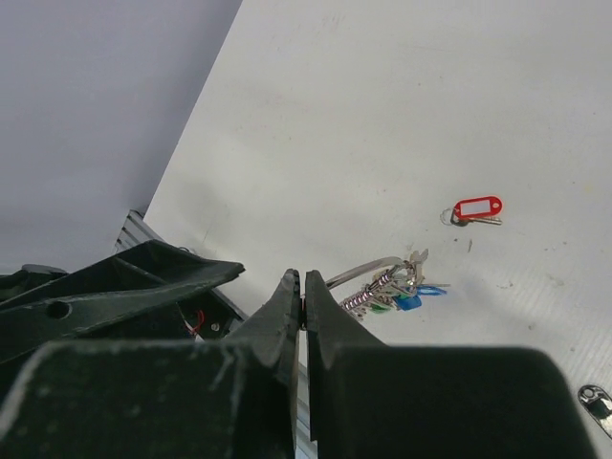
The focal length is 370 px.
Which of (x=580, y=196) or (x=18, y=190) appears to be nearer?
(x=580, y=196)

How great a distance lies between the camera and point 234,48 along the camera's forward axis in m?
0.72

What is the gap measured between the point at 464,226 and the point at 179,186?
54.3cm

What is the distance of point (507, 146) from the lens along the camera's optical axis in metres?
0.40

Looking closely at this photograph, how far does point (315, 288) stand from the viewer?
119mm

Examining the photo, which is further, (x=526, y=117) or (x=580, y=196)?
(x=526, y=117)

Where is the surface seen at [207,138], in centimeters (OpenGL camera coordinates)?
(-19.1, 18.1, -71.4)

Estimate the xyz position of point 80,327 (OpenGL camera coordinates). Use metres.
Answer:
(-0.103, -0.043, -0.167)

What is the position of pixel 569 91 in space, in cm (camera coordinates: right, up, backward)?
(27.0, 14.5, -38.0)

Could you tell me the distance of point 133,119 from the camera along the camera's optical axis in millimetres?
747

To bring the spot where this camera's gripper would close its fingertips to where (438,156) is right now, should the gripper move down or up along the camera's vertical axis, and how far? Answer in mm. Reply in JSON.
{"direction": "up", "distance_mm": 109}

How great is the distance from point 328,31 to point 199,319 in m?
0.51

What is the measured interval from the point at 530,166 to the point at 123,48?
700mm

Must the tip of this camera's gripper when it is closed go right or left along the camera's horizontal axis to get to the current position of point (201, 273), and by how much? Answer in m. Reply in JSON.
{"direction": "left", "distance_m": 0.051}

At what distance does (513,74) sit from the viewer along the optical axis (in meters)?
0.41

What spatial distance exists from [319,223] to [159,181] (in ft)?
1.60

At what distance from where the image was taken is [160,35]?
71.6 centimetres

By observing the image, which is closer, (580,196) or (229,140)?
(580,196)

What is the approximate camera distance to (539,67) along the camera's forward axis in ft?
1.31

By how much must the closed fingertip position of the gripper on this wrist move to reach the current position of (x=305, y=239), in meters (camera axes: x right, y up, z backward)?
(-0.001, 0.007, -0.384)

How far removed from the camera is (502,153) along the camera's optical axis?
15.93 inches

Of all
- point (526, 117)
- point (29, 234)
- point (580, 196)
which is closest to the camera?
point (580, 196)

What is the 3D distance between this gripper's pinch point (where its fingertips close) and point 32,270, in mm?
275

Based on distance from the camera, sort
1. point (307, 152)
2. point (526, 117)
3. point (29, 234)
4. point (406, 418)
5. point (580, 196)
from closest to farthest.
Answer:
1. point (406, 418)
2. point (580, 196)
3. point (526, 117)
4. point (307, 152)
5. point (29, 234)

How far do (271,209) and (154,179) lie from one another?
0.39m

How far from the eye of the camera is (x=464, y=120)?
1.432 feet

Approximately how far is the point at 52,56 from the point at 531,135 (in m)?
0.73
